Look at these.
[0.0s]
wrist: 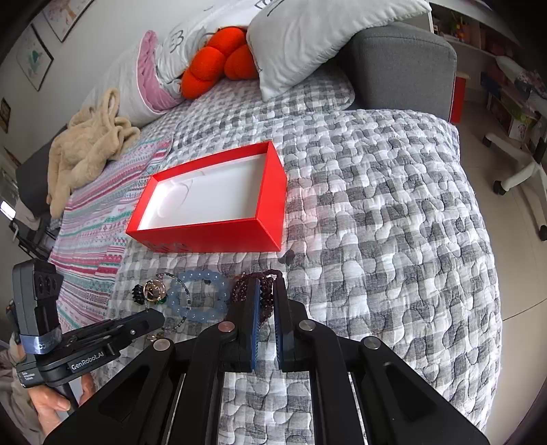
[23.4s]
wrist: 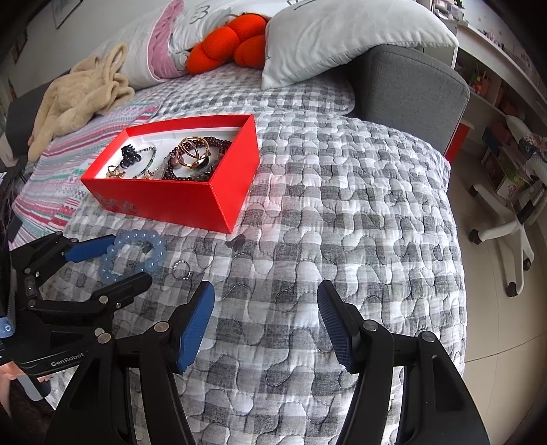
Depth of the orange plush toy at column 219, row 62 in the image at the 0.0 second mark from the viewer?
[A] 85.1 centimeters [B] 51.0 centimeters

[B] 51.0 centimeters

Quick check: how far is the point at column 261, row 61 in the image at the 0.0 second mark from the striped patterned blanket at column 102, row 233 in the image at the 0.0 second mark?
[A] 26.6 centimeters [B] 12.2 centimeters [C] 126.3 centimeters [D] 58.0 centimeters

[D] 58.0 centimeters

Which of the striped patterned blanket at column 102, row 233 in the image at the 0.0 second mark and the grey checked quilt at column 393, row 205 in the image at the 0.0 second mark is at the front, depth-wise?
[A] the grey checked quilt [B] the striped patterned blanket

[A] the grey checked quilt

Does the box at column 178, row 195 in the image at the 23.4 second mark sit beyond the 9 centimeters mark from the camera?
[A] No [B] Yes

[B] Yes

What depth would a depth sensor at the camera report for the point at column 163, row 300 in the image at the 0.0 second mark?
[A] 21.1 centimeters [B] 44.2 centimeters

[A] 21.1 centimeters

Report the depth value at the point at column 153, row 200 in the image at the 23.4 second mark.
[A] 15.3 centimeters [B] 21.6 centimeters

[A] 15.3 centimeters

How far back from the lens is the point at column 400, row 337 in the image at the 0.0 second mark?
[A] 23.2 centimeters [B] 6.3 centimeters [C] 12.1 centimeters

[C] 12.1 centimeters

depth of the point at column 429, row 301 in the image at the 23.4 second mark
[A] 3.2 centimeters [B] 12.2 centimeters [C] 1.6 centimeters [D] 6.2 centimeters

[B] 12.2 centimeters

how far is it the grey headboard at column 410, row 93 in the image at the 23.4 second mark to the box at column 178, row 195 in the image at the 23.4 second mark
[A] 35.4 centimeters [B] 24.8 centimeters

[A] 35.4 centimeters

